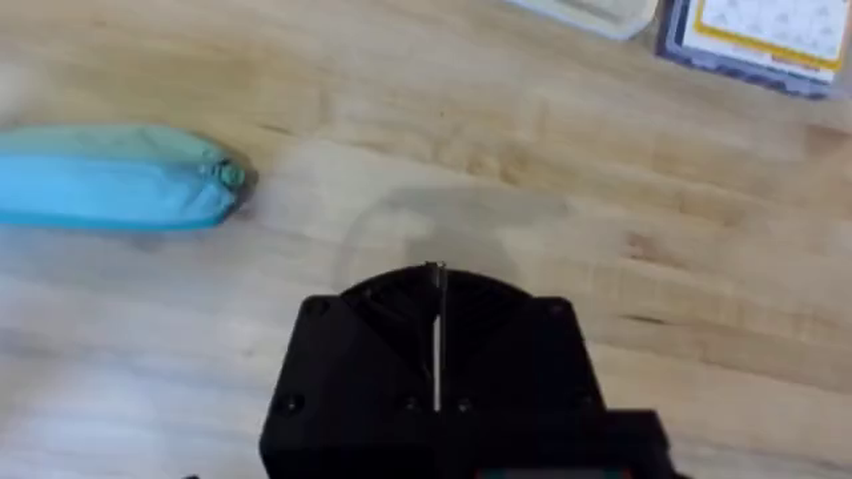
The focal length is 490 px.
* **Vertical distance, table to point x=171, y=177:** 7.8 centimeters
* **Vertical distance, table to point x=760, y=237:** 0.0 centimeters
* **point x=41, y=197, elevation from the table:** 6.0 centimeters
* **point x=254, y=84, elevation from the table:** 0.0 centimeters
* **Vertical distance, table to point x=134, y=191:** 7.2 centimeters
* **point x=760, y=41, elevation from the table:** 3.6 centimeters
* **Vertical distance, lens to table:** 46.2 centimeters
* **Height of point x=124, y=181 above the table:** 8.3 centimeters
